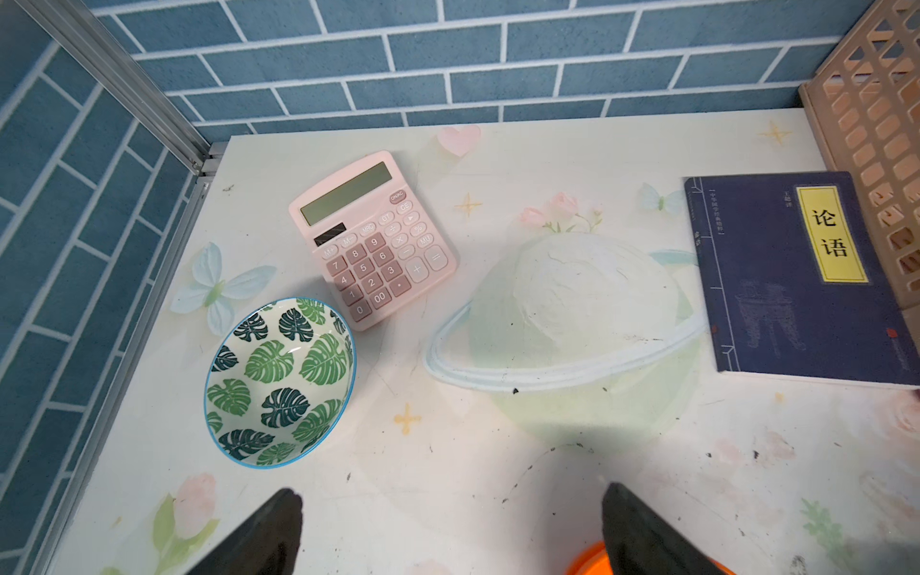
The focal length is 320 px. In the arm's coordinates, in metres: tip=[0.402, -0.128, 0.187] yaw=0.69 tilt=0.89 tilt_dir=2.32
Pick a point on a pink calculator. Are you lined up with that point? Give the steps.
Pink calculator: pixel (373, 239)
Where the gripper would land if lowered vertically: (467, 470)
Gap right in the picture ≈ -0.087 m
Gap up in the picture ≈ 0.195 m
Picture right, in the arm's axes = (cos(yaw), sin(yaw)) = (cos(0.69), sin(0.69)) = (0.771, 0.637)
Picture up, in the arm's axes = (-sin(yaw), cos(yaw)) = (-0.637, 0.771)
Move = gap right * picture right + gap up * picture up = -0.087 * (0.771, 0.637) + 0.195 * (-0.637, 0.771) = (-0.191, 0.095) m
New position = tip + move = (0.402, -0.128) + (-0.191, 0.095) = (0.211, -0.033) m
Length of the move = sqrt((-0.191)^2 + 0.095^2) = 0.213 m
Lined up (within 0.02 m)? 0.213 >= 0.02, so no
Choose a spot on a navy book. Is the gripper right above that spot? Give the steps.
Navy book: pixel (797, 279)
Where the gripper would land if lowered vertically: (467, 470)
Gap right in the picture ≈ 0.286 m
Gap up in the picture ≈ 0.137 m
Picture right, in the arm's axes = (cos(yaw), sin(yaw)) = (cos(0.69), sin(0.69)) = (0.771, 0.637)
Picture up, in the arm's axes = (-sin(yaw), cos(yaw)) = (-0.637, 0.771)
Move = gap right * picture right + gap up * picture up = 0.286 * (0.771, 0.637) + 0.137 * (-0.637, 0.771) = (0.133, 0.288) m
New position = tip + move = (0.402, -0.128) + (0.133, 0.288) = (0.535, 0.160) m
Length of the move = sqrt(0.133^2 + 0.288^2) = 0.317 m
Lined up (within 0.02 m)? 0.317 >= 0.02, so no
